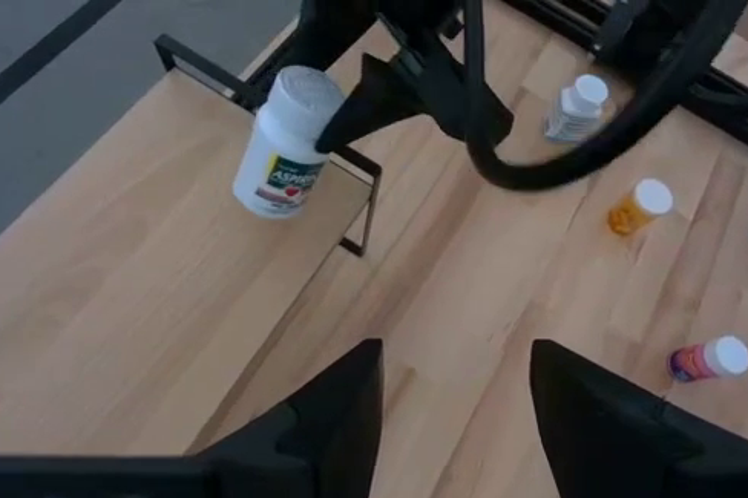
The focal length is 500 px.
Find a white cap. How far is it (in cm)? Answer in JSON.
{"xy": [652, 193], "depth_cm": 55.2}
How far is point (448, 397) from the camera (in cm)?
51.0
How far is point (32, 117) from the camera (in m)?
1.398
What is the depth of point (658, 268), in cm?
60.1
